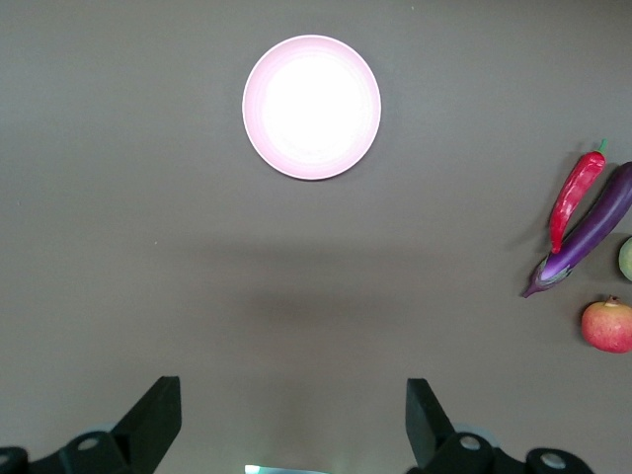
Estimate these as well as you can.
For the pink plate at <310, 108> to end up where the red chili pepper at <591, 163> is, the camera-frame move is 41cm to the right, 8cm down and 0cm back.
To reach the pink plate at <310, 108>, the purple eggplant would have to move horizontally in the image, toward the left.
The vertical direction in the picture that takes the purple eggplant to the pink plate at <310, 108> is up.
